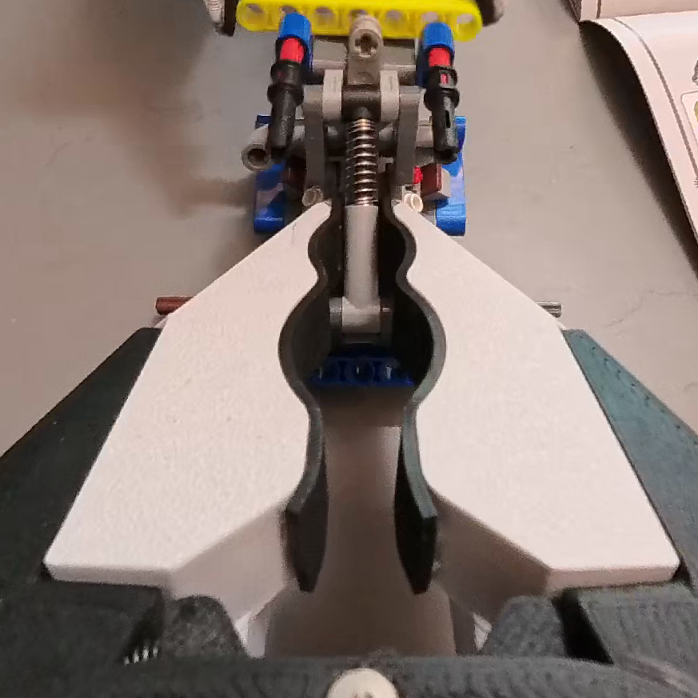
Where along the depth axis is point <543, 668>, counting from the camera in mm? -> 56 millimeters
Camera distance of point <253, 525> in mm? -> 71 millimeters
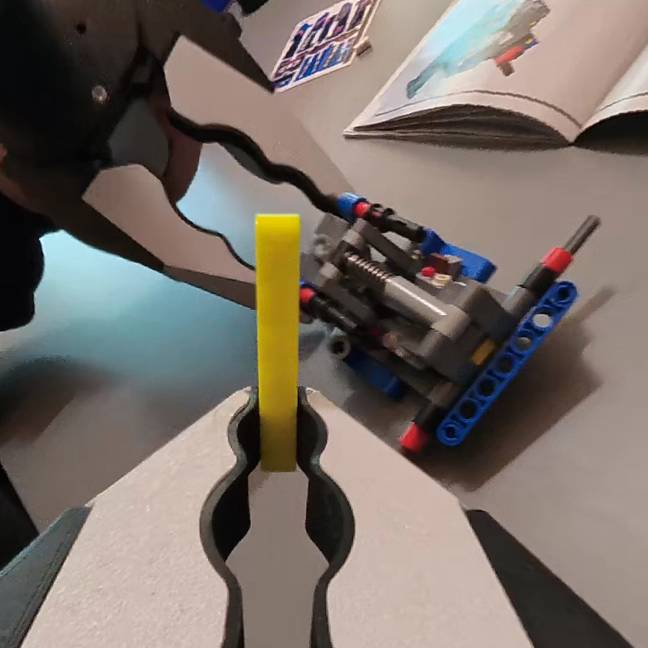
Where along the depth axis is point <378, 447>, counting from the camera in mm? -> 107 millimeters
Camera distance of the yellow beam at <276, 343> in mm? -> 119 millimeters
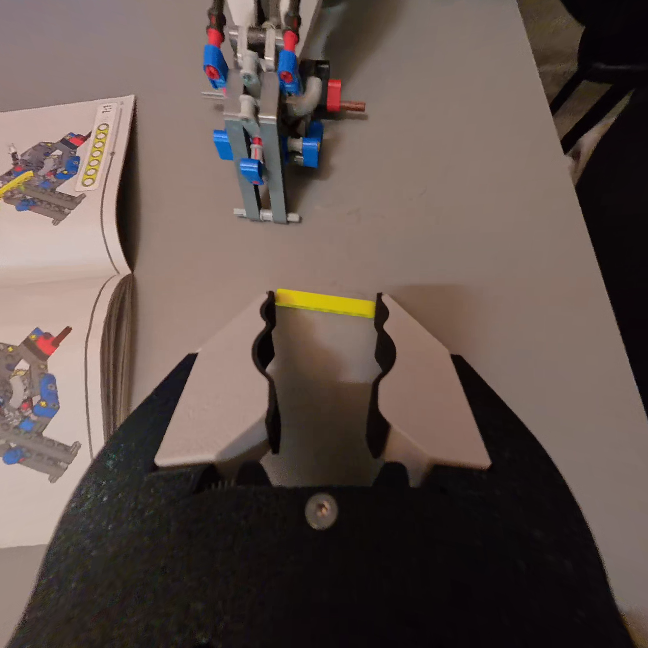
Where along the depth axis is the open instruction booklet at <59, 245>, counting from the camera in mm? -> 152 millimeters
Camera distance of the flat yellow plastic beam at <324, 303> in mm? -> 148 millimeters
